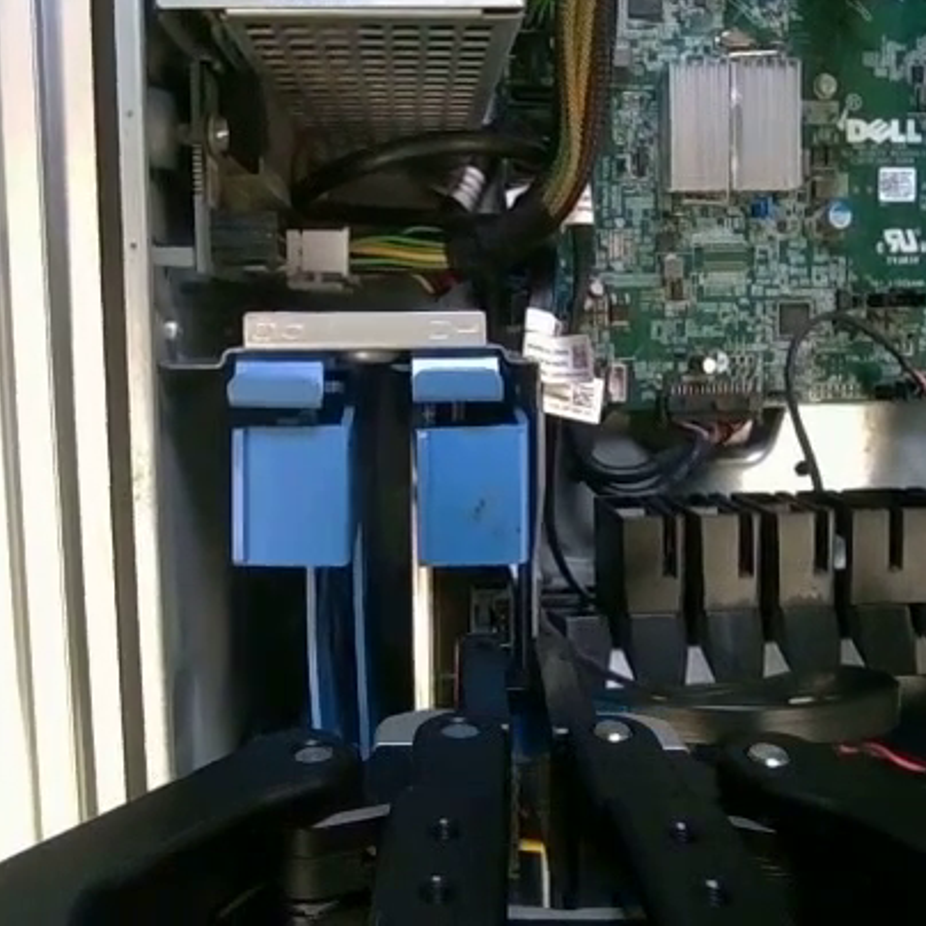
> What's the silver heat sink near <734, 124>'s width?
2 in
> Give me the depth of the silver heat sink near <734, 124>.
12 in
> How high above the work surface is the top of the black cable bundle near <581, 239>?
3 in
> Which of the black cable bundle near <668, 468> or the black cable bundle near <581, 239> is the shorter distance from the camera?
The black cable bundle near <581, 239>
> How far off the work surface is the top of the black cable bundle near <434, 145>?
4 in
